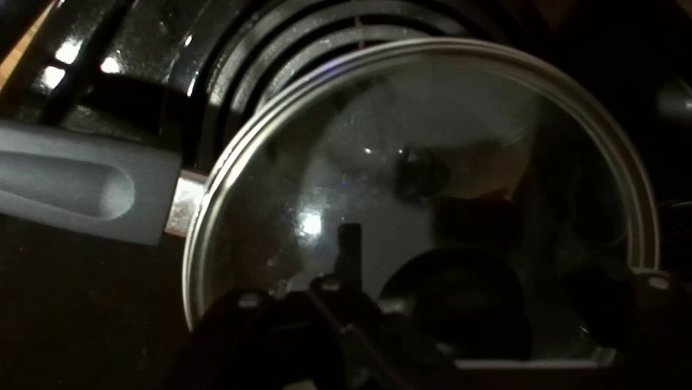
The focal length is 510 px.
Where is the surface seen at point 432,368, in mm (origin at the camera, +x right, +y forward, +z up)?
(15, 86, -29)

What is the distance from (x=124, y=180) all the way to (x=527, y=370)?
149 mm

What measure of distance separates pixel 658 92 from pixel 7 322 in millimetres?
398

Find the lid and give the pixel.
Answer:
[355, 134]

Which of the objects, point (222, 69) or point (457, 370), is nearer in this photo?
point (457, 370)

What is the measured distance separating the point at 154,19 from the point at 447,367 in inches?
9.35

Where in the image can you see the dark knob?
(455, 300)

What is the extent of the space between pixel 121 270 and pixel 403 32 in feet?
0.67

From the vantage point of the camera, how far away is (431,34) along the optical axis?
0.27 metres

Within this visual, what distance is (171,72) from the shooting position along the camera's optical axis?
0.877ft

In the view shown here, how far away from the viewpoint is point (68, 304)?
29.5 centimetres

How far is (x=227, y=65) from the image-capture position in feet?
0.86

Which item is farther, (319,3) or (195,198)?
(319,3)

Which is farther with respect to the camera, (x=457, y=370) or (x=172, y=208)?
(x=172, y=208)

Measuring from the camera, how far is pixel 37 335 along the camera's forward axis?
0.977 ft

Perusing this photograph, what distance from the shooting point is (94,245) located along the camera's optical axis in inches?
11.32

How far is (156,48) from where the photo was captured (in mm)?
264

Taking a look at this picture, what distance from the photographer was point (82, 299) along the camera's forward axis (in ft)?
0.97

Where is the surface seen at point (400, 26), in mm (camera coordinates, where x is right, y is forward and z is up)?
(29, 265, 87)
